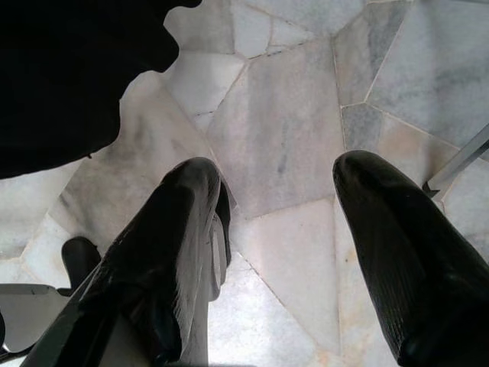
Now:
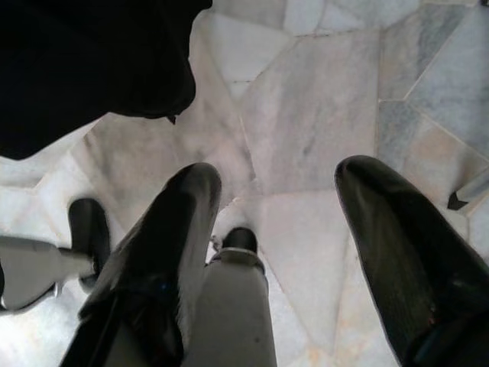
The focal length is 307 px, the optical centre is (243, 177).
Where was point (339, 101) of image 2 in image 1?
[303, 114]
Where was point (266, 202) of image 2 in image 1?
[251, 226]
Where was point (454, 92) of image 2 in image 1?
[410, 85]
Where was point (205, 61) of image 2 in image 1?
[164, 100]
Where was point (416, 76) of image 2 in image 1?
[372, 76]
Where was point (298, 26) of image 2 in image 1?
[249, 48]
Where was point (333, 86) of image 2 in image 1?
[294, 101]
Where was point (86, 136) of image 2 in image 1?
[62, 196]
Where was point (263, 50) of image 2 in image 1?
[220, 77]
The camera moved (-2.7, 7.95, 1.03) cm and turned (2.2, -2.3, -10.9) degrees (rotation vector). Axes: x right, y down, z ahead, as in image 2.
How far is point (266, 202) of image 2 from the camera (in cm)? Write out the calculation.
Same point in image 1: (251, 226)
Lens distortion: small
Without the rotation = (251, 226) rotated by (-2.2, 2.3, 10.9) degrees = (253, 240)
Parallax in y = 240 − 202 = 38 px
Pixels from centre = 240 − 177 = 63 px
Depth = (focal length × move down − pixels from centre × move ahead) ÷ parallax = (307 × 7.95 − 63 × 1.03) ÷ 38 = (2440.65 − 64.89) ÷ 38 = 2375.76 ÷ 38 = 62.5 cm
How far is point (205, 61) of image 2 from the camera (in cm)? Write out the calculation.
Same point in image 1: (164, 100)
Lens distortion: small
Without the rotation = (164, 100) rotated by (-2.2, 2.3, 10.9) degrees = (192, 101)
Parallax in y = 101 − 61 = 40 px
Pixels from centre = 101 − 177 = -76 px
Depth = (focal length × move down − pixels from centre × move ahead) ÷ parallax = (307 × 7.95 − (-76) × 1.03) ÷ 40 = (2440.65 − (-78.28)) ÷ 40 = 2518.93 ÷ 40 = 63.0 cm
